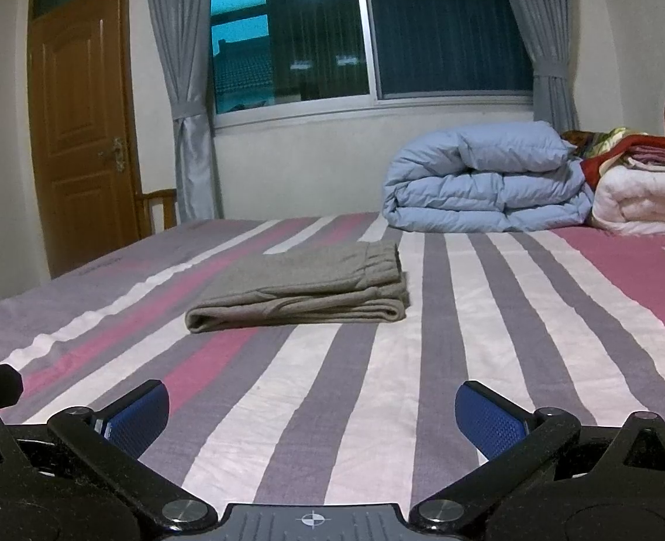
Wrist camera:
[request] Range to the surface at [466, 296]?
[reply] ~59.0 cm.
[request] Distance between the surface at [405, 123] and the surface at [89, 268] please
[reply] ~146.5 cm.
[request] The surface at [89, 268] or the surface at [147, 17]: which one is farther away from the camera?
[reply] The surface at [147, 17].
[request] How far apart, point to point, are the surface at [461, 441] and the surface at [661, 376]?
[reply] ~22.3 cm.
